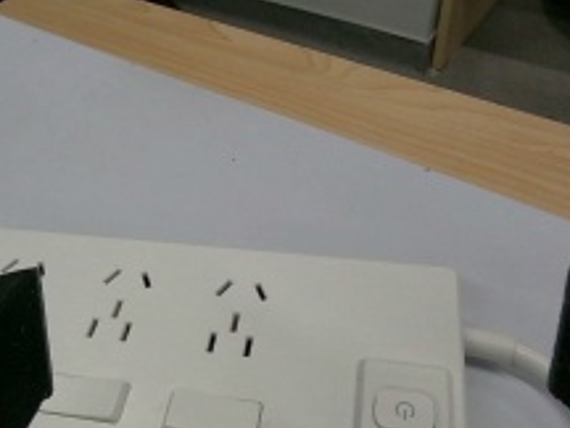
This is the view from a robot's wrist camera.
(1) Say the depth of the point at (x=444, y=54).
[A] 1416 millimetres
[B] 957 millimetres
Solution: A
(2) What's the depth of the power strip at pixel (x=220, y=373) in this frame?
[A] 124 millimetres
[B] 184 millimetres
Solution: B
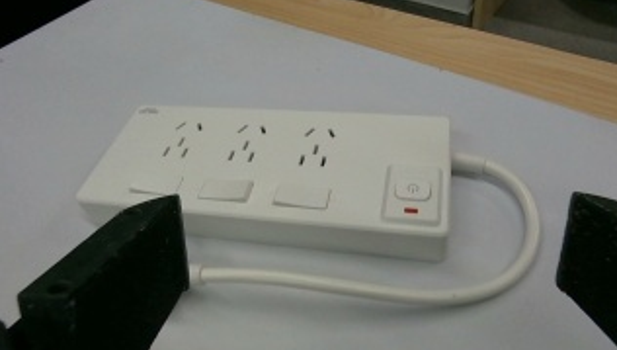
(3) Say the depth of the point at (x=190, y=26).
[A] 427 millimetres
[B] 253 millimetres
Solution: A
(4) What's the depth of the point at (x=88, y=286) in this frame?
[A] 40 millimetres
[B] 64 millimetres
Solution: B
